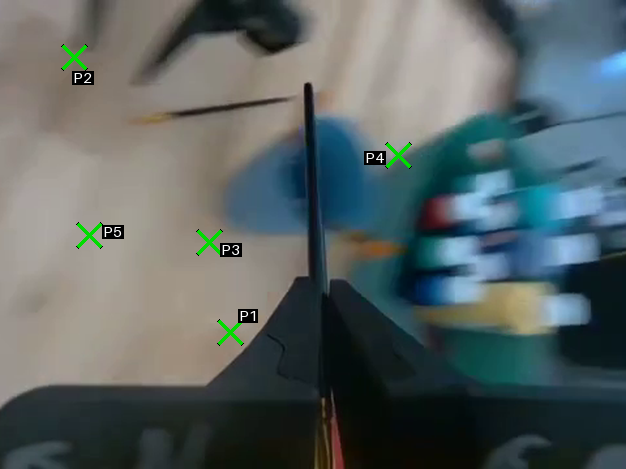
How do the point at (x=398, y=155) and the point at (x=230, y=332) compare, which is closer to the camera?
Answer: point at (x=230, y=332)
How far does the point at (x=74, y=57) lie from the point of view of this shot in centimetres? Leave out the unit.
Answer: 31.1
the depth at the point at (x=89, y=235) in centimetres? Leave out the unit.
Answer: 30.5
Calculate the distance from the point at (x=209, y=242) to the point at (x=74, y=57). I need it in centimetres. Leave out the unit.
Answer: 17.8
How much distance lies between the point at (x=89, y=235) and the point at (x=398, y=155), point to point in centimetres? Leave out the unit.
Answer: 35.8
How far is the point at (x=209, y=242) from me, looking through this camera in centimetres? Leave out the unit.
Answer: 36.2
